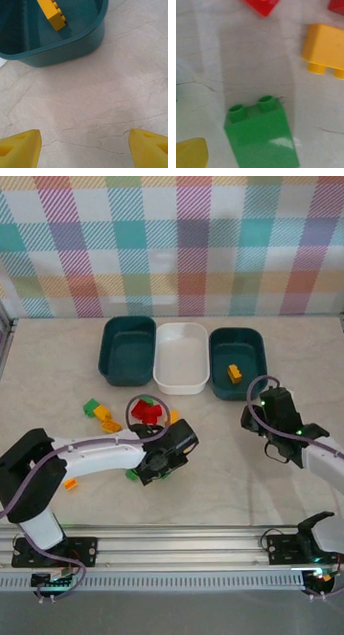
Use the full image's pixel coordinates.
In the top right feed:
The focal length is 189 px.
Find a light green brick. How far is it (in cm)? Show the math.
Location: (262, 139)
Edge pixels: (232, 148), (289, 128)
Size in the image = √((289 - 232)² + (148 - 128)²) = 60 px
Actual size ≈ 3.1 cm
Depth = focal length · actual size / size in the image = 189 · 3.1 / 60 = 9.8 cm
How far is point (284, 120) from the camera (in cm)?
9.5
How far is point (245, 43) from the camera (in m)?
0.098
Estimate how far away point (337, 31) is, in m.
0.090
